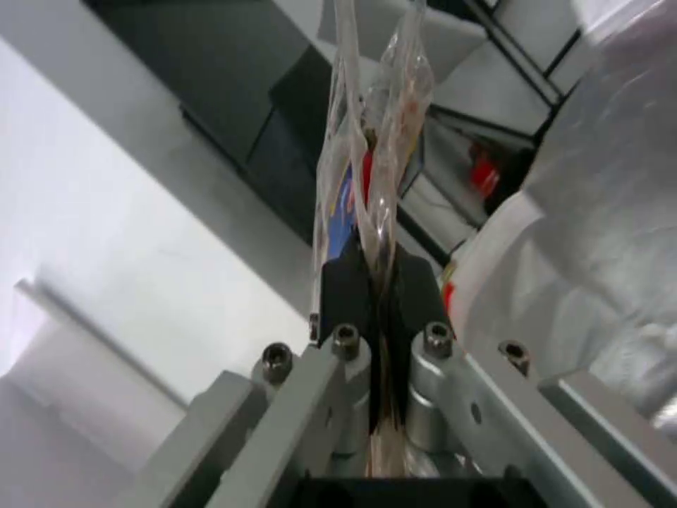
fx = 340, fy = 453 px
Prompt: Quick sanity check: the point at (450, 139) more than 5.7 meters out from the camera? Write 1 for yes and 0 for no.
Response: 0

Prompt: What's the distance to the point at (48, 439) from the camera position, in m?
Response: Around 1.190 meters

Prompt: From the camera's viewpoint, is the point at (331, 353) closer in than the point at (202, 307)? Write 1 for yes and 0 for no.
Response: 1

